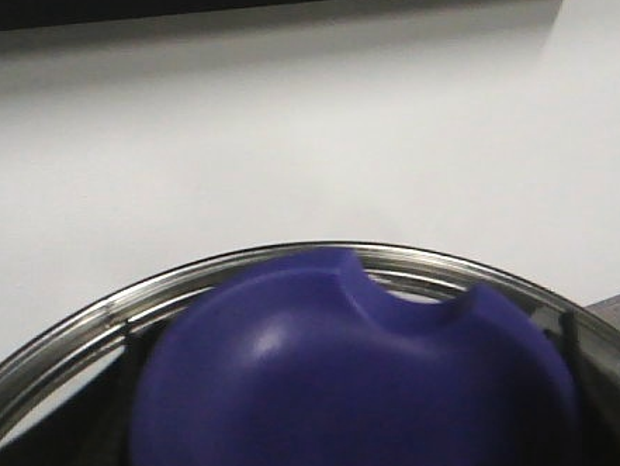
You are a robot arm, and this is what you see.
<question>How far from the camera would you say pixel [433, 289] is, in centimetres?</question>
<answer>18.3 centimetres</answer>
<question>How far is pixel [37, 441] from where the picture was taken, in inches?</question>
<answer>3.2 inches</answer>
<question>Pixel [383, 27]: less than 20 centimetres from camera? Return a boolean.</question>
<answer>False</answer>
